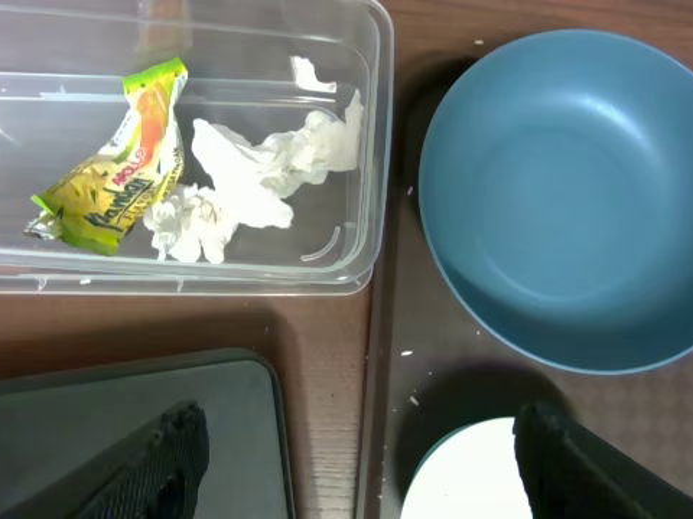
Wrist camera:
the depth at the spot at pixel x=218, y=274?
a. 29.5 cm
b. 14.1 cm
a. 29.5 cm
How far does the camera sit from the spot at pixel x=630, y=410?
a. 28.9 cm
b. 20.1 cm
a. 28.9 cm
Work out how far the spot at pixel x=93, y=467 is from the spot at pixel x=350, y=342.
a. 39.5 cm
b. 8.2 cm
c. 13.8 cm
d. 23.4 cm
d. 23.4 cm
